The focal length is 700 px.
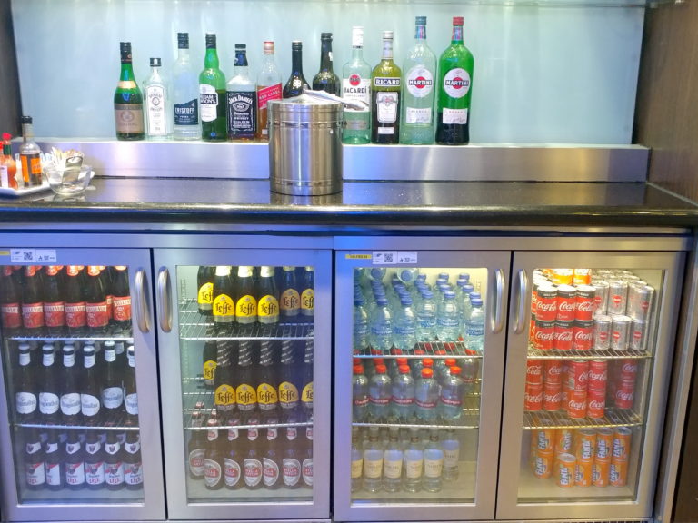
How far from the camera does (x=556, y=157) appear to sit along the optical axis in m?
2.15

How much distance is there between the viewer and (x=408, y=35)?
2.19 meters

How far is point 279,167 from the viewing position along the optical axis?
186 cm

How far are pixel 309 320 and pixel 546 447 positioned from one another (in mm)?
794

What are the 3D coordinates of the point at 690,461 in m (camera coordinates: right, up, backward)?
(0.93, -0.54, -1.86)

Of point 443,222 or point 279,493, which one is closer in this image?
point 443,222

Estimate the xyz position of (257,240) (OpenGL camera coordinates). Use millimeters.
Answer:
(-222, 52, -1709)

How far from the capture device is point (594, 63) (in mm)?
2224

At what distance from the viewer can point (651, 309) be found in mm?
1850

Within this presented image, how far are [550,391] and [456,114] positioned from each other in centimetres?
86

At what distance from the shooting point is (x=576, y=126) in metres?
2.28

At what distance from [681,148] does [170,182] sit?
4.76ft

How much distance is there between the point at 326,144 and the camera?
1.82m

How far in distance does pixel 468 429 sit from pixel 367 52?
3.96 feet

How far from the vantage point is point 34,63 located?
2.19 m

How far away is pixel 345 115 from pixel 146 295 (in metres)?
0.82

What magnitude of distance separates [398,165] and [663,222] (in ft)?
2.57

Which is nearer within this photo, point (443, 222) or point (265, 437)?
point (443, 222)

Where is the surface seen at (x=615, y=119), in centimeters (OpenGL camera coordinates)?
(88, 47, -227)

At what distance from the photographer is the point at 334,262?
1734mm
